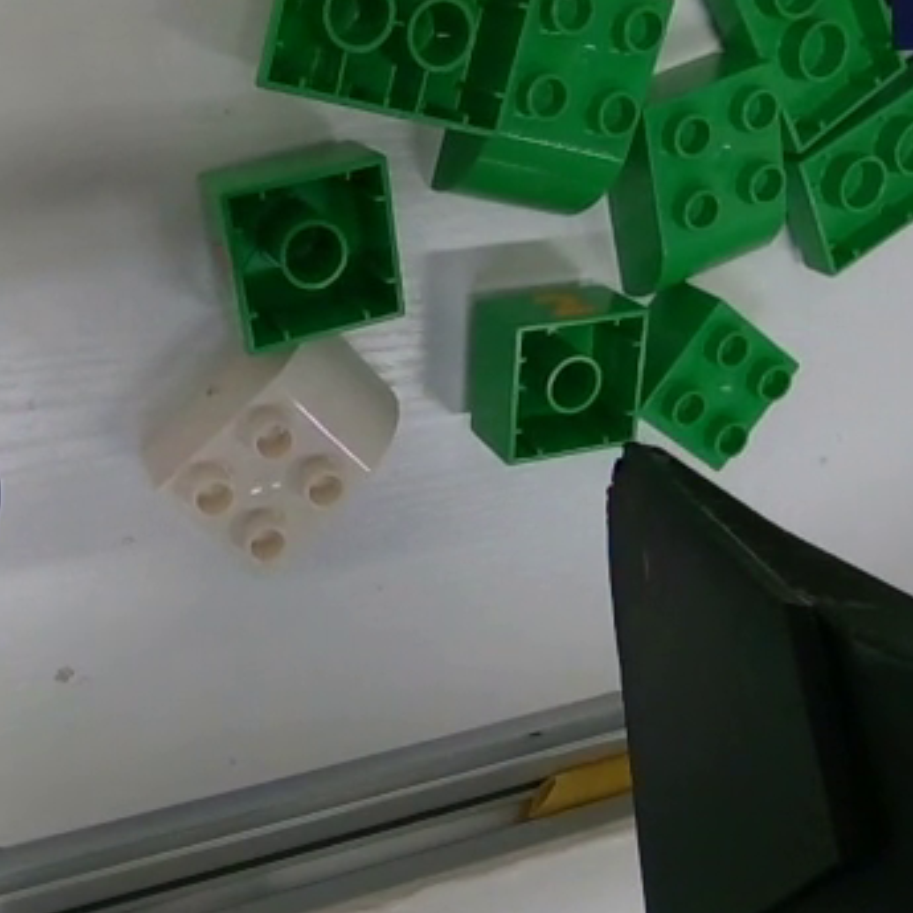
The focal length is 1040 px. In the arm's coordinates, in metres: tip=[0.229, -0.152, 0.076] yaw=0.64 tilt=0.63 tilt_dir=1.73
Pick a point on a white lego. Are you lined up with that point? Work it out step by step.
White lego: at (268, 445)
Spot straight below the gripper: (170, 338)
Gap right in the image: about 0.015 m
Gap up in the image: about -0.017 m
Image right, in the arm's axes = (cos(yaw), sin(yaw)) = (cos(0.64), sin(0.64)) = (0.802, 0.597)
Image up, in the arm's axes = (-sin(yaw), cos(yaw)) = (-0.597, 0.802)
Move = gap right * image right + gap up * image up = 0.015 * (0.802, 0.597) + (-0.017) * (-0.597, 0.802) = (0.022, -0.005) m
Target = tip + move = (0.229, -0.152) + (0.022, -0.005) = (0.251, -0.157) m
Length of the move = sqrt(0.022^2 + (-0.005)^2) = 0.023 m
Lined up (within 0.02 m)? 0.023 >= 0.02, so no
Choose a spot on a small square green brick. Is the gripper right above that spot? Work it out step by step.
Small square green brick: at (557, 350)
Spot straight below the gripper: (170, 338)
Gap right in the image: about 0.077 m
Gap up in the image: about -0.004 m
Image right, in the arm's axes = (cos(yaw), sin(yaw)) = (cos(0.64), sin(0.64)) = (0.802, 0.597)
Image up, in the arm's axes = (-sin(yaw), cos(yaw)) = (-0.597, 0.802)
Move = gap right * image right + gap up * image up = 0.077 * (0.802, 0.597) + (-0.004) * (-0.597, 0.802) = (0.064, 0.043) m
Target = tip + move = (0.229, -0.152) + (0.064, 0.043) = (0.293, -0.109) m
Length of the move = sqrt(0.064^2 + 0.043^2) = 0.077 m
Lined up (within 0.02 m)? 0.077 >= 0.02, so no
